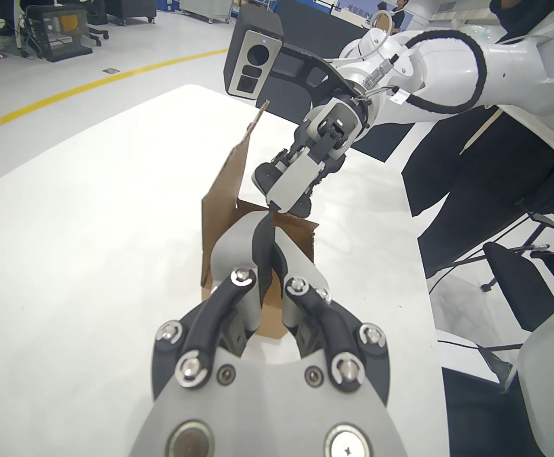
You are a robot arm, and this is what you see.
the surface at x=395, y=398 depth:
19.8 centimeters
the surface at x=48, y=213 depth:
22.4 centimeters
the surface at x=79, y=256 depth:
20.8 centimeters
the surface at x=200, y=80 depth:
214.3 centimeters
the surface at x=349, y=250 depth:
31.1 centimeters
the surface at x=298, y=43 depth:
80.6 centimeters
